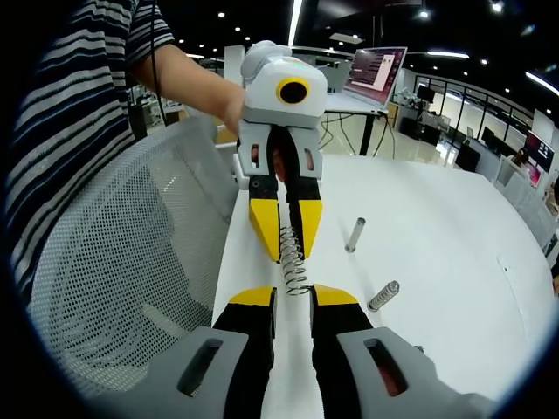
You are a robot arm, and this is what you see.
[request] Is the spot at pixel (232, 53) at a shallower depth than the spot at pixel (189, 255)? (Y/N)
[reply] N
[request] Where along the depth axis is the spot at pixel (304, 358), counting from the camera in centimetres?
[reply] Somewhere near 14.1 cm.
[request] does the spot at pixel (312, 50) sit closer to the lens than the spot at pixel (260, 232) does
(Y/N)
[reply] N
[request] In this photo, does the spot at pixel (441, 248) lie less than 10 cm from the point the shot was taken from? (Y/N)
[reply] N
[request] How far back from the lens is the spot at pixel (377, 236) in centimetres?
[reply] Its depth is about 28.0 cm.
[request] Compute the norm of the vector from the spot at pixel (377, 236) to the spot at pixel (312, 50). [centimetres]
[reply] Just about 608.1 cm.
